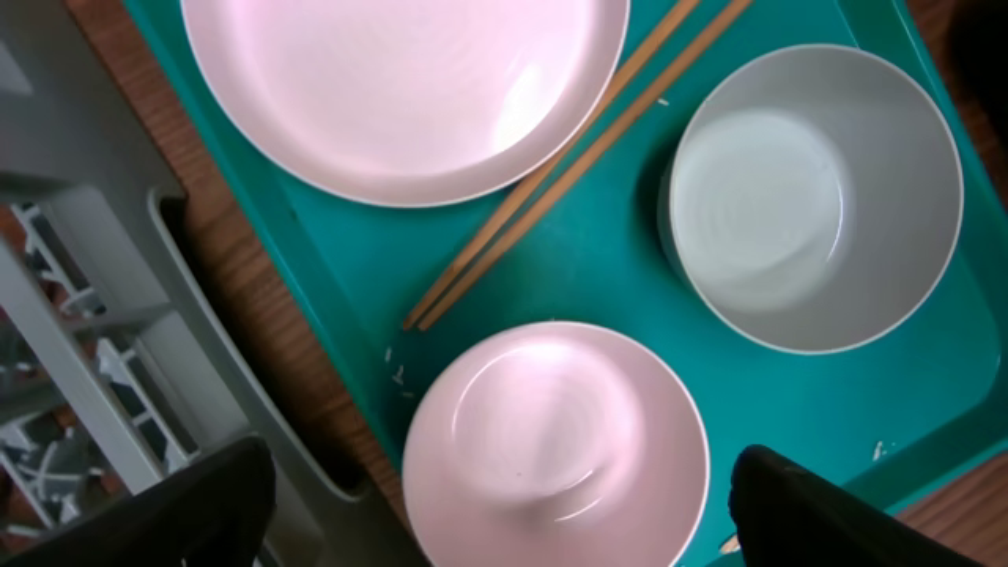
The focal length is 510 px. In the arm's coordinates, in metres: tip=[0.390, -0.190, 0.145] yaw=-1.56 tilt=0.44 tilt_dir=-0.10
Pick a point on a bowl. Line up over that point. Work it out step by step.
Bowl: pixel (810, 207)
Going straight down, the gripper lands at: (488, 362)
Error right in the image ≈ 0.153 m
Error up in the image ≈ 0.069 m
Image right, in the arm's axes = (cos(yaw), sin(yaw)) = (cos(-1.56), sin(-1.56)) = (0.011, -1.000)
Image up, in the arm's axes = (-sin(yaw), cos(yaw)) = (1.000, 0.011)
Move = error right × image right + error up × image up = 0.153 × (0.011, -1.000) + 0.069 × (1.000, 0.011) = (0.071, -0.152) m
Goal = tip + move = (0.390, -0.190) + (0.071, -0.152) = (0.461, -0.342) m
Distance to move = √(0.071² + (-0.152)²) = 0.168 m
Lined up before moving (within 0.02 m)? 0.168 ≥ 0.02, so no
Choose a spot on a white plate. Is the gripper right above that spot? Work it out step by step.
White plate: pixel (407, 101)
Going straight down, the gripper lands at: (488, 362)
Error right in the image ≈ -0.037 m
Error up in the image ≈ 0.111 m
Image right, in the arm's axes = (cos(yaw), sin(yaw)) = (cos(-1.56), sin(-1.56)) = (0.011, -1.000)
Image up, in the arm's axes = (-sin(yaw), cos(yaw)) = (1.000, 0.011)
Move = error right × image right + error up × image up = -0.037 × (0.011, -1.000) + 0.111 × (1.000, 0.011) = (0.111, 0.038) m
Goal = tip + move = (0.390, -0.190) + (0.111, 0.038) = (0.501, -0.152) m
Distance to move = √(0.111² + 0.038²) = 0.117 m
Lined up (within 0.02 m)? 0.117 ≥ 0.02, so no
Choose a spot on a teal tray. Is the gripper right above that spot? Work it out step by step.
Teal tray: pixel (907, 394)
Going straight down, the gripper lands at: (488, 362)
Error right in the image ≈ 0.211 m
Error up in the image ≈ -0.022 m
Image right, in the arm's axes = (cos(yaw), sin(yaw)) = (cos(-1.56), sin(-1.56)) = (0.011, -1.000)
Image up, in the arm's axes = (-sin(yaw), cos(yaw)) = (1.000, 0.011)
Move = error right × image right + error up × image up = 0.211 × (0.011, -1.000) + (-0.022) × (1.000, 0.011) = (-0.020, -0.211) m
Goal = tip + move = (0.390, -0.190) + (-0.020, -0.211) = (0.370, -0.401) m
Distance to move = √((-0.020)² + (-0.211)²) = 0.212 m
Lined up (within 0.02 m)? 0.212 ≥ 0.02, so no
